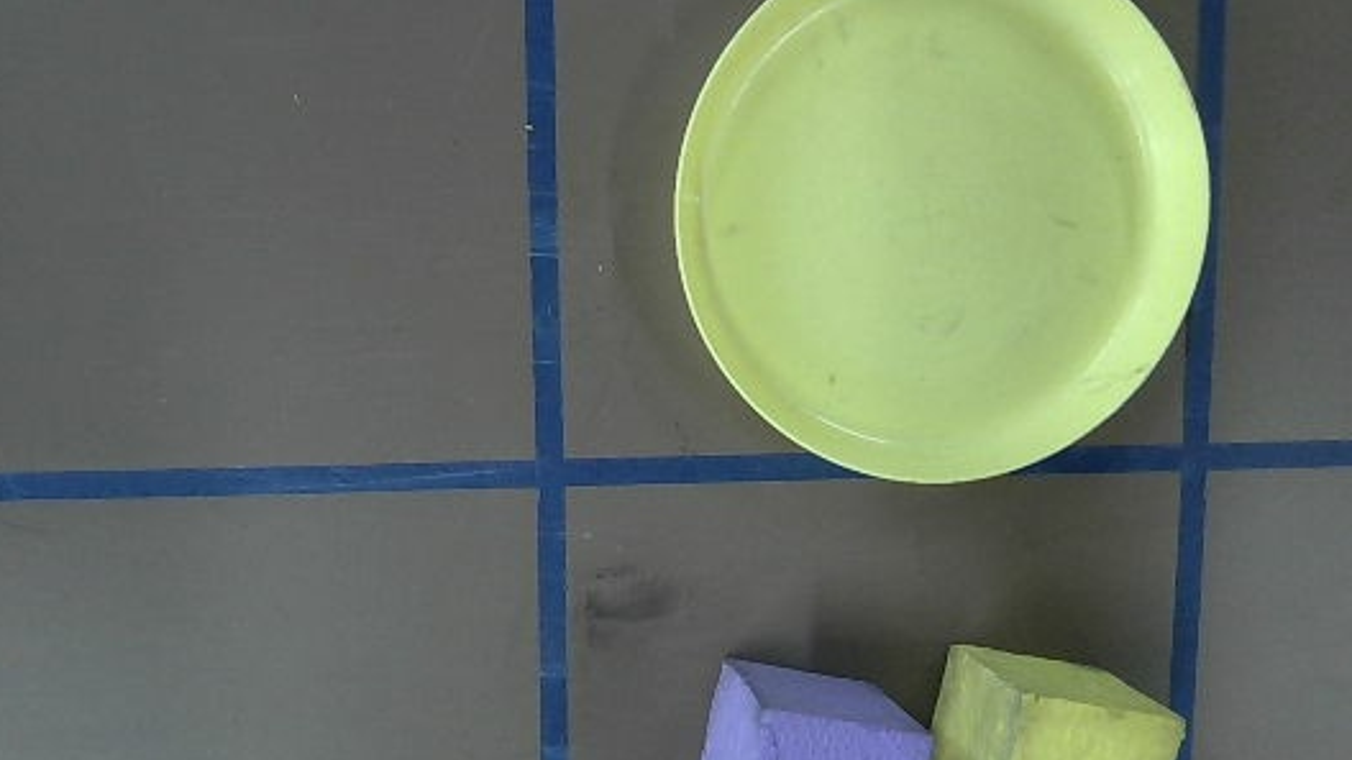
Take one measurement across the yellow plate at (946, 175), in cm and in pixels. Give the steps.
Physical size: about 18.5 cm
Edges: (677, 204), (1207, 204)
Apparent size = 1207 - 677 = 530 px
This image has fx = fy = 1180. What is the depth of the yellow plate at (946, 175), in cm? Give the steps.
Depth = focal length * physical size / apparent size = 1180 * 18.5 / 530 = 41.2 cm
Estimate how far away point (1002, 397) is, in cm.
42.3
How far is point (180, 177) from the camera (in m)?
0.403
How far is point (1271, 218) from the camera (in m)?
0.426
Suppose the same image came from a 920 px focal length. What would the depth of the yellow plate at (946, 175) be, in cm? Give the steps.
Depth = focal length * physical size / apparent size = 920 * 18.5 / 530 = 32.1 cm
